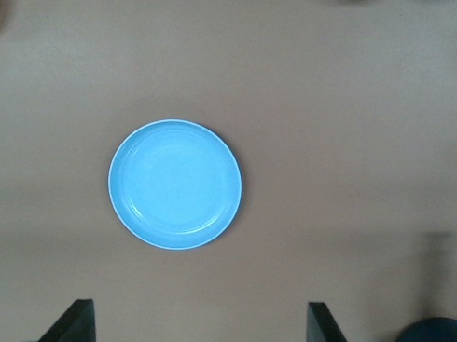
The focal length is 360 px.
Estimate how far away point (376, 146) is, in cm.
53.5
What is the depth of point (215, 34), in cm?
51.2
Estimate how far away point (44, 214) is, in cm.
58.0
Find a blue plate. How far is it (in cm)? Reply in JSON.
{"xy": [174, 183], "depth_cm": 55.5}
